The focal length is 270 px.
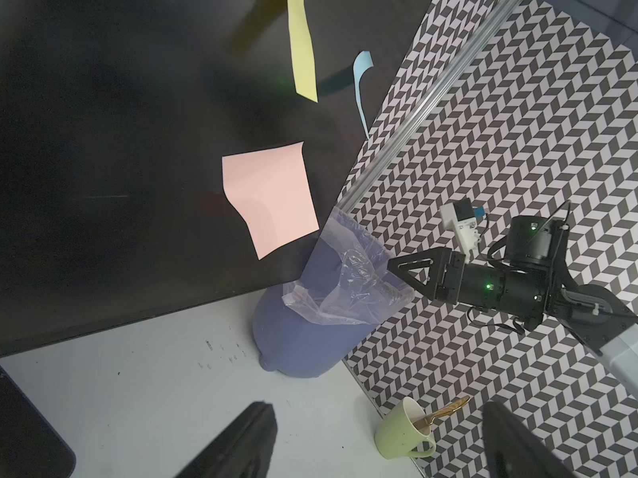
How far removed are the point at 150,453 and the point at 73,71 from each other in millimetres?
368

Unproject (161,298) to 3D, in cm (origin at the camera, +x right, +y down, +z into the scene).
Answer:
(-11.3, 4.2, 21.5)

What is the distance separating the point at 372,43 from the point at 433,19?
1.395 feet

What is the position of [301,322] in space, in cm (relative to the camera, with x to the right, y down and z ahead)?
(-2.6, 13.2, 45.3)

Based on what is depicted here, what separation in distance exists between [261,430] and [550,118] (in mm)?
770

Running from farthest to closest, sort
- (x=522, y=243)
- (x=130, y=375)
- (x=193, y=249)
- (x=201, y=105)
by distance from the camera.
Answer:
(x=130, y=375), (x=522, y=243), (x=193, y=249), (x=201, y=105)

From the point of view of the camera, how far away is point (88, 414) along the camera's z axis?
1.074 ft

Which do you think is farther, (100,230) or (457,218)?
(457,218)

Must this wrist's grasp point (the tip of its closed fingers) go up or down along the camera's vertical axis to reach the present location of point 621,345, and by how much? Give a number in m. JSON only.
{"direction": "down", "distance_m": 0.054}

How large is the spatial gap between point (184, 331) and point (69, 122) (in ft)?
1.360

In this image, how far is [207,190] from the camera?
19.6cm

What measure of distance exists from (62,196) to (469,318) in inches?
27.76

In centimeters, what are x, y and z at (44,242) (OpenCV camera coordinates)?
(-12.4, 0.2, 14.4)

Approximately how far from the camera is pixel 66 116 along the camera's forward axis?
0.419ft

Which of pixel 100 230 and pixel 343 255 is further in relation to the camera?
pixel 343 255

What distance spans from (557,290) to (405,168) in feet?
1.618

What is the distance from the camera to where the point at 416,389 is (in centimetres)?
66.1

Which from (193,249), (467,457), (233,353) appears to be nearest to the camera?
(193,249)

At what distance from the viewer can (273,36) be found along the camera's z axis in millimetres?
172

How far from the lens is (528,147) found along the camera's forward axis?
0.562 metres

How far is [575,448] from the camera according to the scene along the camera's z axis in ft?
1.541

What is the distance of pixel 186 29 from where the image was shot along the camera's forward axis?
14.1cm

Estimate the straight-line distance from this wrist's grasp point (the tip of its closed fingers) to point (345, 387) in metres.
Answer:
0.595

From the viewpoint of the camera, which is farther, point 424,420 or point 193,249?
point 424,420

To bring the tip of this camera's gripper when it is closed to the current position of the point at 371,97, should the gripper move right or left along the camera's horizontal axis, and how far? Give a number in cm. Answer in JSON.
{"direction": "right", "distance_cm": 4.2}

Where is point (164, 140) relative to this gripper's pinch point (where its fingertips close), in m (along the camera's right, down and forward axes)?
(-0.094, -0.104, 0.068)

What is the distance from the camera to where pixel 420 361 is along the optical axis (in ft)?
2.171
